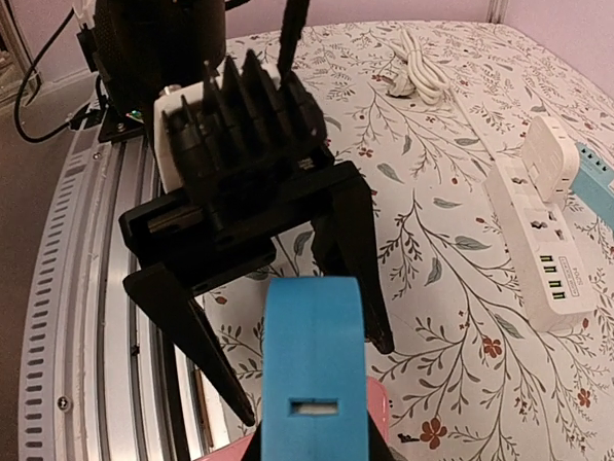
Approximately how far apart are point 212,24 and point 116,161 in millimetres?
270

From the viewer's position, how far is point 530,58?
0.513m

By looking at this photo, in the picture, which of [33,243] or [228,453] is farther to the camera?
[33,243]

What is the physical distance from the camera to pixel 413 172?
0.318 metres

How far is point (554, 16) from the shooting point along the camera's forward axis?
0.503 m

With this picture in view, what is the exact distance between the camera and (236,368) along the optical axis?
8.36 inches

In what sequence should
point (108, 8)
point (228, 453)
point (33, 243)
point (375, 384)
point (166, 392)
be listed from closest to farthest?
1. point (108, 8)
2. point (228, 453)
3. point (375, 384)
4. point (166, 392)
5. point (33, 243)

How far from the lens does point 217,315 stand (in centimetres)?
23.7

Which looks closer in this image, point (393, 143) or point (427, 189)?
point (427, 189)

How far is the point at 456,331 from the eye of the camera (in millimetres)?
221

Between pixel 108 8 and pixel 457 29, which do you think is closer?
pixel 108 8

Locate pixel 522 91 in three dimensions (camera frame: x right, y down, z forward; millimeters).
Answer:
(321, -209, 428)

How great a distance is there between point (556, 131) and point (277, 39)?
18.43 inches

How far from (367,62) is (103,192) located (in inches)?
15.33

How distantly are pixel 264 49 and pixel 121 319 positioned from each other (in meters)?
0.452

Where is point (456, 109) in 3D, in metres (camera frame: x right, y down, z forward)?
(0.183, -0.149, 0.388)

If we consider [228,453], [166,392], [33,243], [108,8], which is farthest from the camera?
[33,243]

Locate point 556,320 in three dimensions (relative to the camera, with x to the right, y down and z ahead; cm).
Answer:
(17.6, 6.3, 19.8)

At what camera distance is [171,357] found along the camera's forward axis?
8.68 inches

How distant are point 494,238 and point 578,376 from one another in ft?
0.441

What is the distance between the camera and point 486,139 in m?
0.350

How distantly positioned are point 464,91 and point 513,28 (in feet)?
1.445

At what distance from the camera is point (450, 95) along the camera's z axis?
1.344ft
